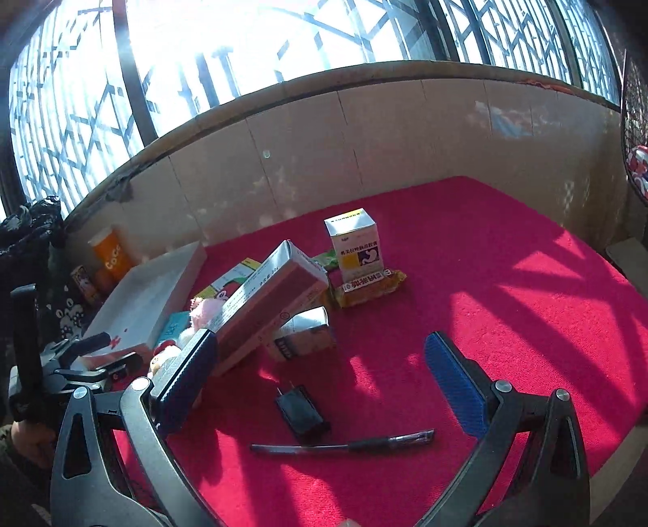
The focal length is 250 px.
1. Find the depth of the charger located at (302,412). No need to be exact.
Looks like 7 in.
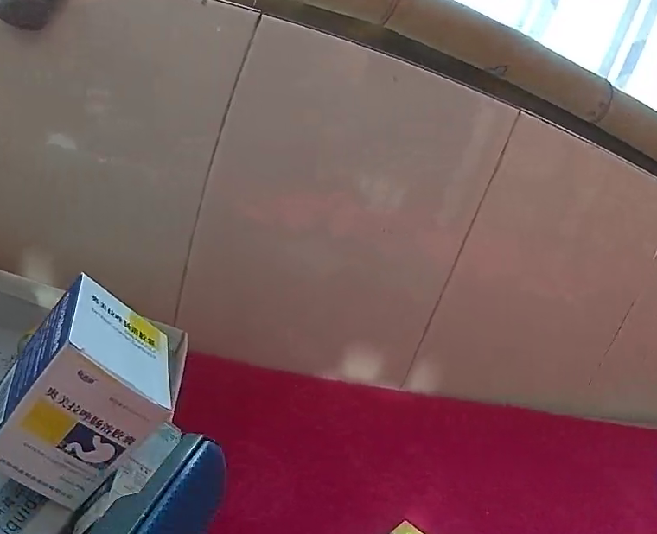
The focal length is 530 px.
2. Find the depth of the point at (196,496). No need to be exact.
Looks like 4 in.
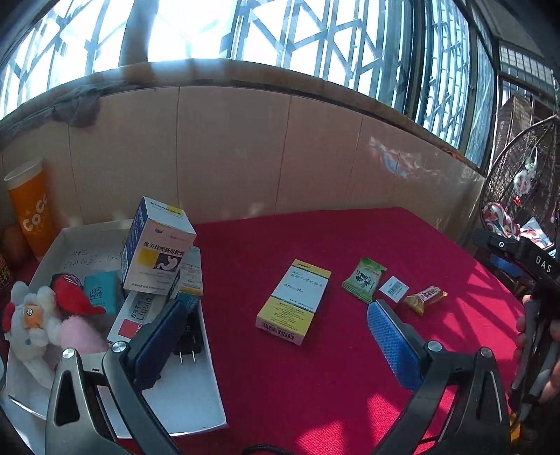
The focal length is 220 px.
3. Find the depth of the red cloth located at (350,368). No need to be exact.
Looks like 8 in.
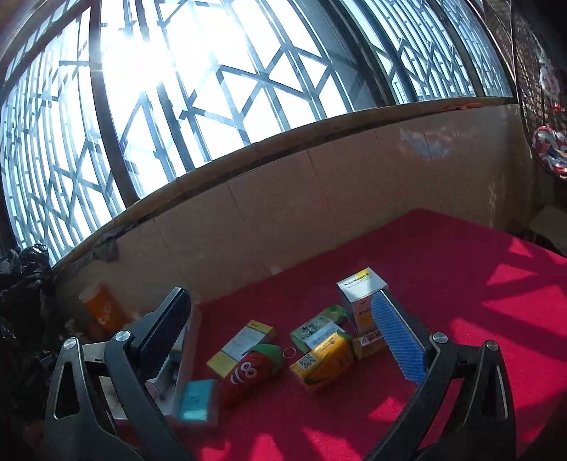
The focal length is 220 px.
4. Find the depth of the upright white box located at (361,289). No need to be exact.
Looks like 10 in.
